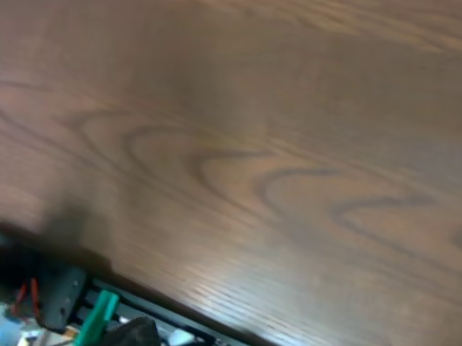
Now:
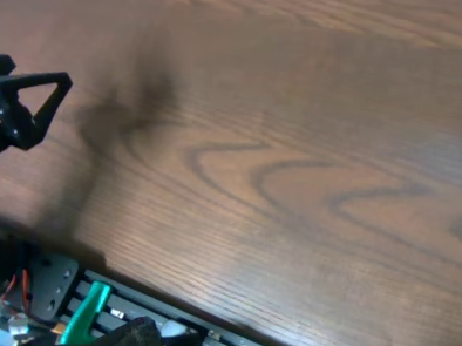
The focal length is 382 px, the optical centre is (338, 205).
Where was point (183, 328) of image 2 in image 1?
[191, 337]
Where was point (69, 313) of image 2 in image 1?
[79, 321]
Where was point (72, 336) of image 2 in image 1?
[82, 343]
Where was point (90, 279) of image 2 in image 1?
[98, 288]
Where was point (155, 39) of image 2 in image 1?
[154, 41]
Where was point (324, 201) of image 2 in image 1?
[327, 210]
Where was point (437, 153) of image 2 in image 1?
[440, 162]
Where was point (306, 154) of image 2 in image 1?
[309, 162]
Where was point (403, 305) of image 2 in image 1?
[405, 314]
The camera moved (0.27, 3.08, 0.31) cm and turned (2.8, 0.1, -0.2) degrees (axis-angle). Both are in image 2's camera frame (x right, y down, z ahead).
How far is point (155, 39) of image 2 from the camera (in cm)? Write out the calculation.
In image 1: (154, 41)
Lens distortion: small
With the camera's turn undone = (154, 41) rotated by (-2.8, -0.1, 0.2) degrees = (157, 62)
Parallax in y = 62 - 39 = 23 px
Pixels from centre = 62 - 205 = -143 px
Depth = (focal length × move down - pixels from centre × move ahead) / parallax = (382 × 3.08 - (-143) × 0.31) / 23 = (1176.56 - (-44.33)) / 23 = 1220.89 / 23 = 53.1 cm
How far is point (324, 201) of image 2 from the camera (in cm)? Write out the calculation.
In image 1: (327, 210)
Lens distortion: small
With the camera's turn undone = (327, 210) rotated by (-2.8, -0.1, 0.2) degrees = (326, 229)
Parallax in y = 229 - 201 = 28 px
Pixels from centre = 229 - 205 = 24 px
Depth = (focal length × move down - pixels from centre × move ahead) / parallax = (382 × 3.08 - 24 × 0.31) / 28 = (1176.56 - 7.44) / 28 = 1169.12 / 28 = 41.8 cm
